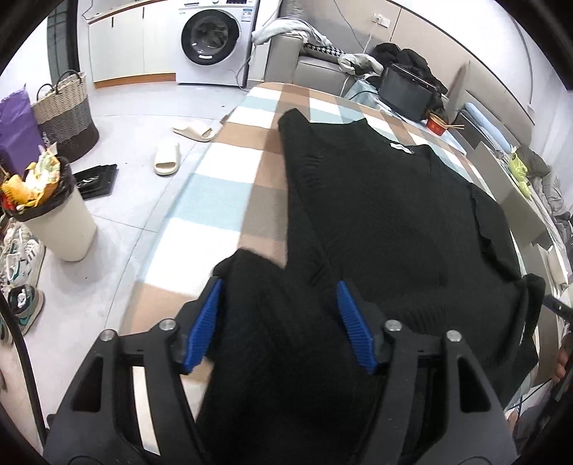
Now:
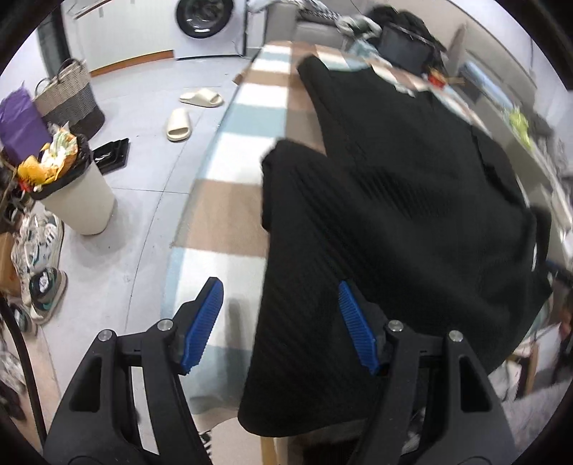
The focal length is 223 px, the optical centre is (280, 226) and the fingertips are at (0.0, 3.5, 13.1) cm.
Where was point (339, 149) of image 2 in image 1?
[306, 242]
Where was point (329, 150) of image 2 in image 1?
[291, 249]
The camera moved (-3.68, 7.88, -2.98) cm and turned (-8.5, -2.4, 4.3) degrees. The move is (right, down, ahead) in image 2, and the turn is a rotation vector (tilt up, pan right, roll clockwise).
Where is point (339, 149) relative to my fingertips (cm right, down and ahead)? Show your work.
Same point in image 1: (306, 242)
Lens distortion: too large to triangulate
Depth ≈ 22.6 cm
Right of the camera ≈ 6.4 cm
Down from the camera ≈ -8.4 cm
From the fingertips = (right, down, depth) - fingertips = (6.4, -8.4, 22.6) - (0.0, 3.5, 13.1) = (6.4, -11.9, 9.5) cm
Between the fingers? no
